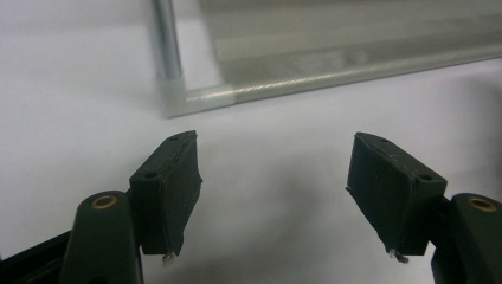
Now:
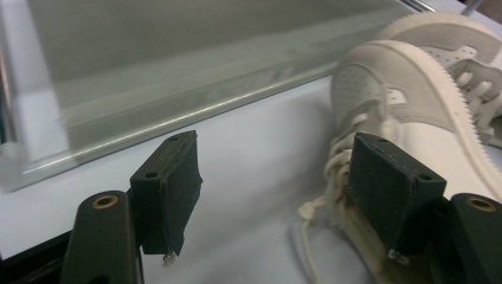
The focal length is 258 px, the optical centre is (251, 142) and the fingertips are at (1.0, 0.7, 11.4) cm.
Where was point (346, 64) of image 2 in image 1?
out of view
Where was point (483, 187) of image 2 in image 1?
out of view
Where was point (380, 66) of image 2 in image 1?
out of view
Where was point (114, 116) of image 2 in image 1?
[267, 58]
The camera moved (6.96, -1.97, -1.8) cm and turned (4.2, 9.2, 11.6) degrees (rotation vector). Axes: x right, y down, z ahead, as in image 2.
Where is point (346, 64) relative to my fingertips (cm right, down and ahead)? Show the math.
In image 1: out of view, so can't triangulate
Depth by eye ≈ 17.0 cm
Right of the camera = (x - centre x) * depth / focal length = (346 - 251) * 17.0 / 258 = 6.3 cm
Down from the camera = (y - centre y) * depth / focal length = (64 - 142) * 17.0 / 258 = -5.1 cm
Offset = (right, down, depth) - fingertips = (6.3, -5.1, 17.0) - (1.0, 0.7, 11.4) = (5.3, -5.8, 5.6) cm
Between the fingers? no
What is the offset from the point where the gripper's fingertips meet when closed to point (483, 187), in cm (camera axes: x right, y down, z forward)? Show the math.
In image 1: out of view, so can't triangulate
Depth by eye ≈ 10.1 cm
Right of the camera = (x - centre x) * depth / focal length = (483 - 251) * 10.1 / 258 = 9.1 cm
Down from the camera = (y - centre y) * depth / focal length = (187 - 142) * 10.1 / 258 = 1.8 cm
Offset = (right, down, depth) - fingertips = (9.1, 1.8, 10.1) - (1.0, 0.7, 11.4) = (8.1, 1.1, -1.3) cm
Between the fingers? no
